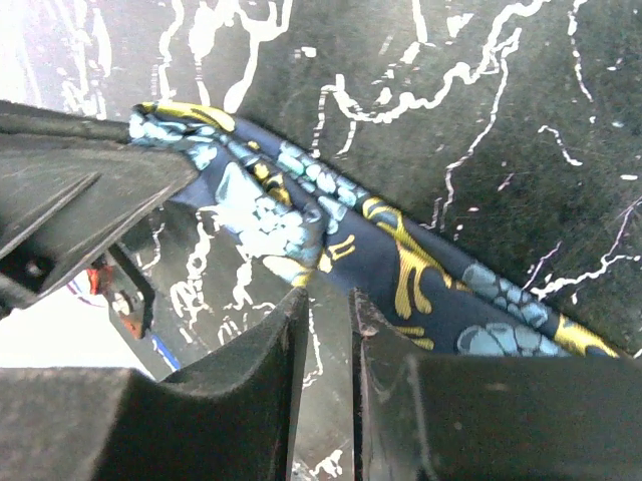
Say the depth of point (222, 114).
175 millimeters
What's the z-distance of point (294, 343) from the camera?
125 millimeters
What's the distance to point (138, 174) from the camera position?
172 millimeters
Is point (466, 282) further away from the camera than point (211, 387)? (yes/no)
yes
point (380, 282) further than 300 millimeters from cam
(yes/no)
no
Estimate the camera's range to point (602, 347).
110 millimeters
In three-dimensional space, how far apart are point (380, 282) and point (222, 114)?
92 millimeters
